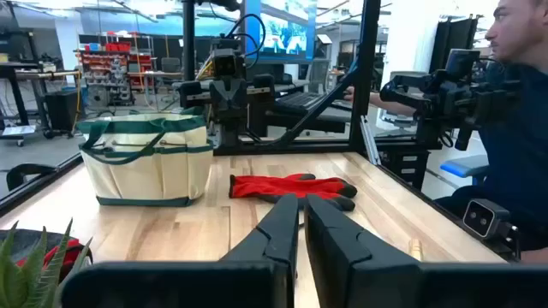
the surface at <427, 288> vs the surface at <333, 221> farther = The surface at <333, 221>
the surface at <338, 259> camera distance = 6.7 centimeters
the surface at <276, 287> to the surface at <338, 259> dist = 3.3 centimeters
the surface at <347, 239>-the surface at <68, 293> closer to camera = The surface at <68, 293>
the surface at <276, 287> distance from lens = 3.8 centimeters
the surface at <428, 291> range from camera = 3.6 centimeters
